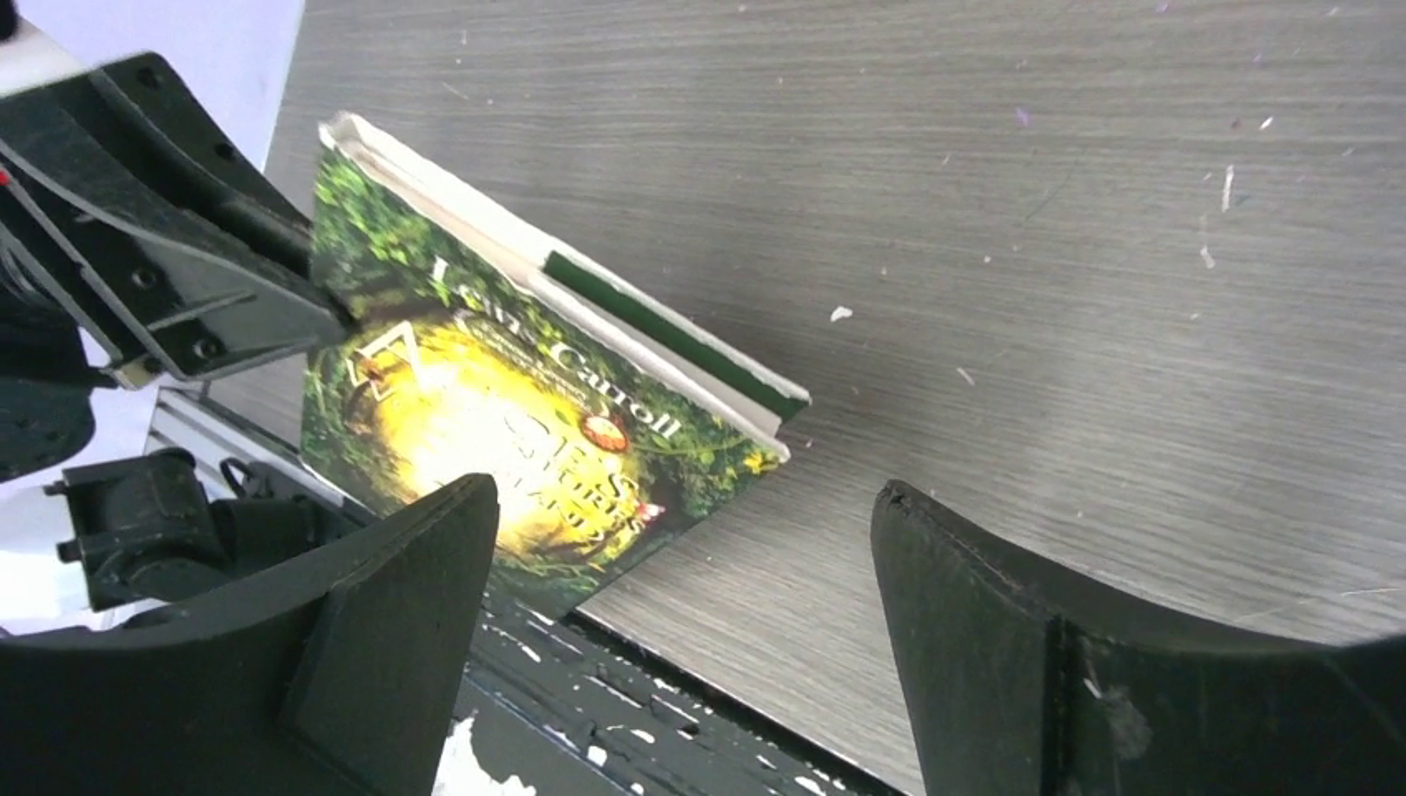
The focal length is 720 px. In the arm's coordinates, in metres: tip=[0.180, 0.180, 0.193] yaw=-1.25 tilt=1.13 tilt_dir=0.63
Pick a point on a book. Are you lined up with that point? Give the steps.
Book: at (514, 372)
Going straight down, the gripper lands at: (927, 507)
Error right in the image ≈ -0.080 m
Error up in the image ≈ 0.040 m
Image right, in the arm's axes = (cos(yaw), sin(yaw)) = (cos(-1.25), sin(-1.25)) = (0.315, -0.949)
Image up, in the arm's axes = (-sin(yaw), cos(yaw)) = (0.949, 0.315)
Move = error right · image right + error up · image up = -0.080 · (0.315, -0.949) + 0.040 · (0.949, 0.315) = (0.013, 0.089) m
Target = tip + move = (0.180, 0.180) + (0.013, 0.089) = (0.193, 0.269) m
Distance to move = √(0.013² + 0.089²) = 0.090 m
Lined up (within 0.02 m)? 0.090 ≥ 0.02, so no
